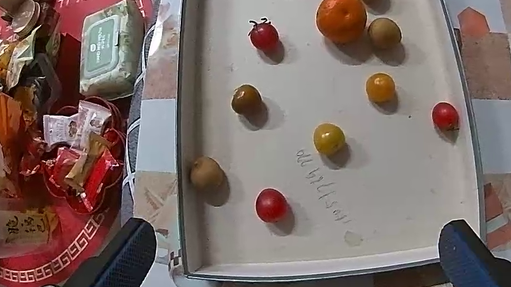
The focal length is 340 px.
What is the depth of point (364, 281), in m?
0.23
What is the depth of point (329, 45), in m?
0.27
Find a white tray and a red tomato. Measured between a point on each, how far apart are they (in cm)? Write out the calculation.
White tray: pixel (402, 180), depth ~ 24.3 cm
Red tomato: pixel (272, 208), depth ~ 22.9 cm
Offset in the image plane ~ 9.6 cm
Depth offset = 24.3 - 22.9 = 1.4 cm
Distance = sqrt(offset in the image plane**2 + depth offset**2) = sqrt(9.6**2 + 1.4**2) = 9.7 cm
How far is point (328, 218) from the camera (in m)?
0.24
